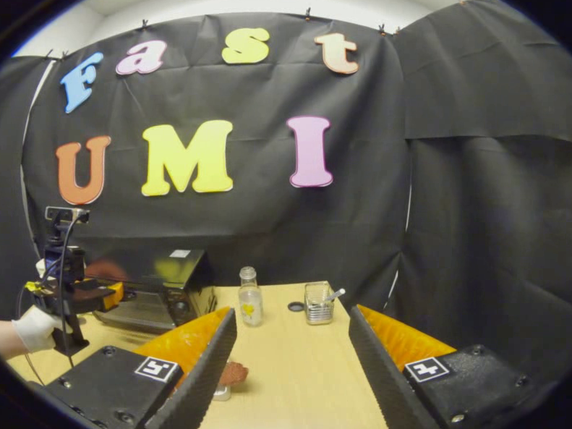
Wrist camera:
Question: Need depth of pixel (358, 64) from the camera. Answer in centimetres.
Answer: 75.5 cm.

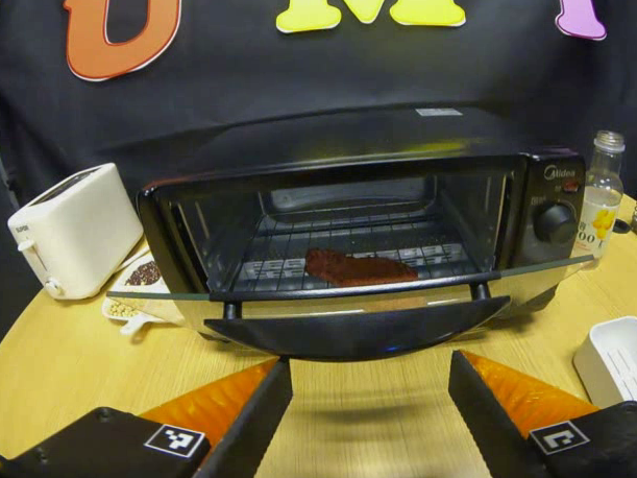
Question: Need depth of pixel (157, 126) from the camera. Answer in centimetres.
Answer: 50.9 cm.

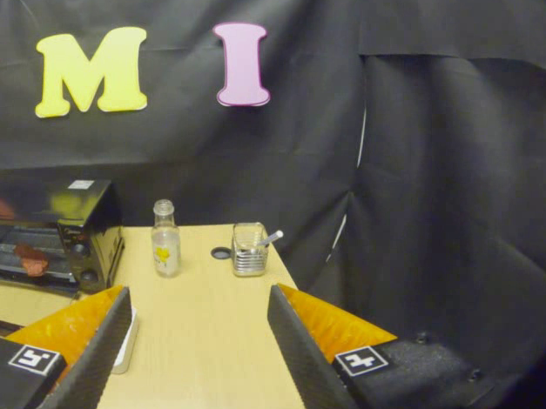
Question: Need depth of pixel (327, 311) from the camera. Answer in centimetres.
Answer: 12.2 cm.

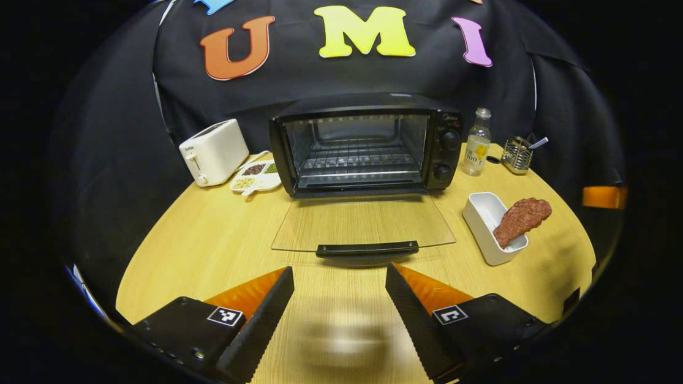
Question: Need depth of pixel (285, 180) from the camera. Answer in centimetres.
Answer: 36.4 cm.

